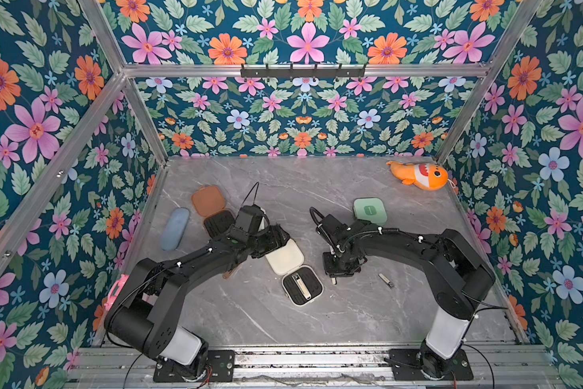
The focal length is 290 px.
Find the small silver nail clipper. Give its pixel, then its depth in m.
(388, 282), 0.887 m
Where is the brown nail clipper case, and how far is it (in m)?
(208, 200), 1.071 m
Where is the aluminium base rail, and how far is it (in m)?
(356, 368), 0.761 m
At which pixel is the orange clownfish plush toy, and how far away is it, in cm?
(425, 175), 106.0 cm
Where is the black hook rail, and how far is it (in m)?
(339, 72), 0.936 m
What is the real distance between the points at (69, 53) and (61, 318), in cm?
67.5
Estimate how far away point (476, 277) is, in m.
0.502
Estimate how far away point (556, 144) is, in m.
0.740
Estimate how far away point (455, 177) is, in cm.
117.5
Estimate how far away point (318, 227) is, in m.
0.770
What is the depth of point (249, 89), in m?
1.021
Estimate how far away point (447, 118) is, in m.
1.118
